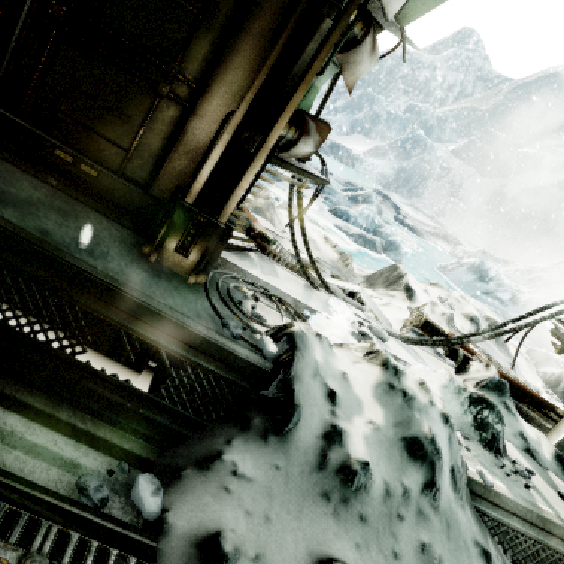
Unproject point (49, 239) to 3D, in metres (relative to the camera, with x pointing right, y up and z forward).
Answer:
(-1.26, 0.23, 2.48)

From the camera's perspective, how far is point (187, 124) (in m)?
3.02

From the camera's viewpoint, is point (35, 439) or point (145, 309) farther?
point (145, 309)

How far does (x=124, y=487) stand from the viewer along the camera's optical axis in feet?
6.86

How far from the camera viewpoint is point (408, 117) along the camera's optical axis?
6040cm

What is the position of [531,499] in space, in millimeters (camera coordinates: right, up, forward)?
(1659, -1448, 3414)

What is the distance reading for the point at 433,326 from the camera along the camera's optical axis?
19.1 feet

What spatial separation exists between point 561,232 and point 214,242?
164 ft

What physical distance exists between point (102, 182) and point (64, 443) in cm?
178

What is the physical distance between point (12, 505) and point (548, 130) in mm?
69407

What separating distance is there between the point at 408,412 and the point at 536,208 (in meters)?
49.8

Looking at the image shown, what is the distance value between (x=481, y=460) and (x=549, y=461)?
1.11 m

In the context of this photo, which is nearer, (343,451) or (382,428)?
(343,451)

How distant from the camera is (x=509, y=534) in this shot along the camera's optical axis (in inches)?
133

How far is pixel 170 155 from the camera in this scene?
3.10 metres

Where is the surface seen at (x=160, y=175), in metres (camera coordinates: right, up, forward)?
(-0.83, 0.73, 3.15)

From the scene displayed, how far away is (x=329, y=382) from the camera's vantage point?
2812 millimetres

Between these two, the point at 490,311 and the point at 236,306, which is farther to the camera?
the point at 490,311

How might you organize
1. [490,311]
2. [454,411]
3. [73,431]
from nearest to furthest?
[73,431] < [454,411] < [490,311]

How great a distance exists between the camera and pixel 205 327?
106 inches

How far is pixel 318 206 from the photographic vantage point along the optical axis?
50.5 feet

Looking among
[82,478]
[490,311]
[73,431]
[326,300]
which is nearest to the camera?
[82,478]

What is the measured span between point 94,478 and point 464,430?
2722 mm
